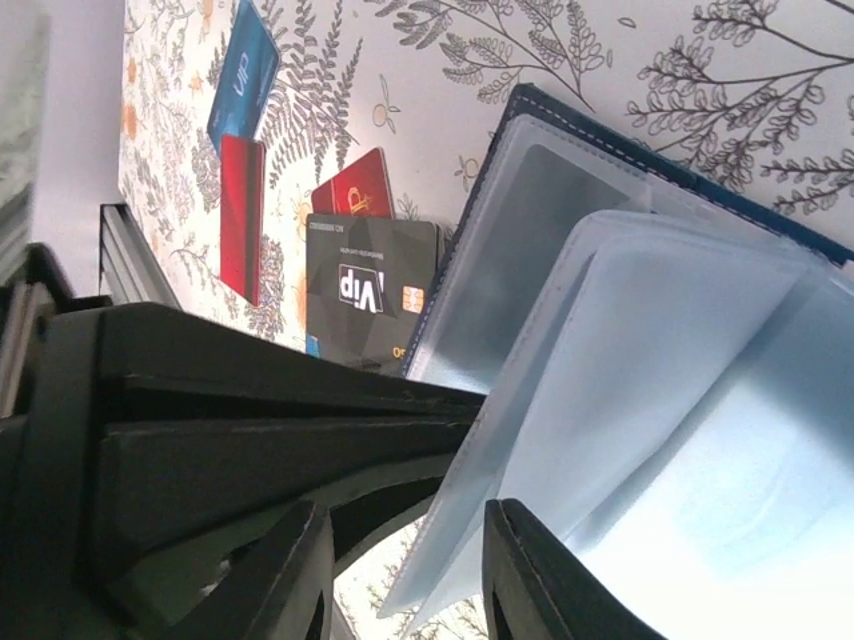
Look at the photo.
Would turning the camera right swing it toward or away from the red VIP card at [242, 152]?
away from
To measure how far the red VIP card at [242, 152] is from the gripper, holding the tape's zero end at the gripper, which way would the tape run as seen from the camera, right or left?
left
